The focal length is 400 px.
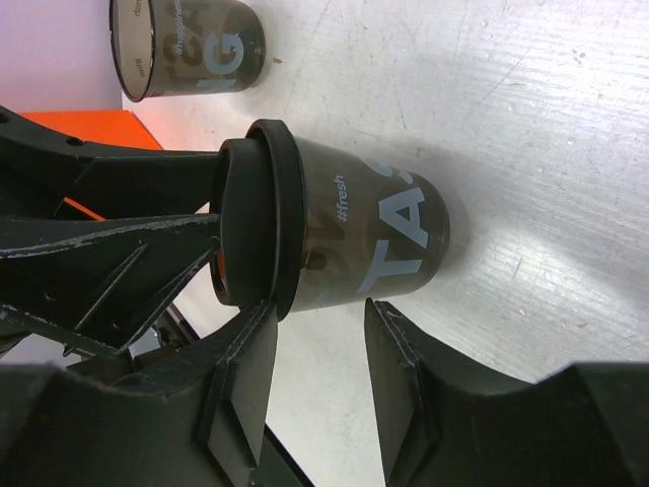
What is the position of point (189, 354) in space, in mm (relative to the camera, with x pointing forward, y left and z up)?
(90, 30, -25)

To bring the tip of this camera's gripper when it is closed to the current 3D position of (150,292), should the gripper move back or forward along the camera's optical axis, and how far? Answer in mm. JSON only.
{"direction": "forward", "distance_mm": 26}

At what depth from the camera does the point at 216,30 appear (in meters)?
0.267

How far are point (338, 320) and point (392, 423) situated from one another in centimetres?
19.9

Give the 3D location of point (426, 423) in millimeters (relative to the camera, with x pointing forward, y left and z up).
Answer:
(69, -18, -32)

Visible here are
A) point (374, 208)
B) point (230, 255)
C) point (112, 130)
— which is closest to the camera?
point (230, 255)

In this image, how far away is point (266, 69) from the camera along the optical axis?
31.2 centimetres

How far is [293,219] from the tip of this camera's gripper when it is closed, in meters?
0.029

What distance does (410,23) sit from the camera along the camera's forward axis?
0.210 metres

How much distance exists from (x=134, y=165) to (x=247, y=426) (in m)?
0.143

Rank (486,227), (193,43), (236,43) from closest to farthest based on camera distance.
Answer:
(486,227), (193,43), (236,43)

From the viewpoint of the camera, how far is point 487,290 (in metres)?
0.203

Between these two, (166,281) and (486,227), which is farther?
(486,227)

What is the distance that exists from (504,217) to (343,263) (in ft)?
0.286

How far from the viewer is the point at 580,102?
15.9 cm

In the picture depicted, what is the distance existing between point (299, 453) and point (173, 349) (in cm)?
24.8

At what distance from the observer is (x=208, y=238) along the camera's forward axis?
164 millimetres

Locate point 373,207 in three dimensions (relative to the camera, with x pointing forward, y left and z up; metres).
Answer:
(0.166, -0.021, 0.014)

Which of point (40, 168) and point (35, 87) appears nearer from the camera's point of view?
point (40, 168)

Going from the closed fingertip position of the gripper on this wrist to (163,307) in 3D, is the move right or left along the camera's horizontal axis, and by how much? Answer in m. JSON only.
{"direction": "left", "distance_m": 0.068}

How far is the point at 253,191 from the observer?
0.143 meters

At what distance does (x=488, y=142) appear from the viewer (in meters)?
0.190

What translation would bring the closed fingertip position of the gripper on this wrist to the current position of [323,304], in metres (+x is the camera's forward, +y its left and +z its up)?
(0.022, -0.004, -0.008)

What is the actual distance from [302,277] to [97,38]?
0.586m

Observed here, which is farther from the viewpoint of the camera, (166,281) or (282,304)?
(166,281)

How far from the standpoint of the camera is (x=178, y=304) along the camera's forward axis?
0.552 metres

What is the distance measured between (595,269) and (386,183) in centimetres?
9.4
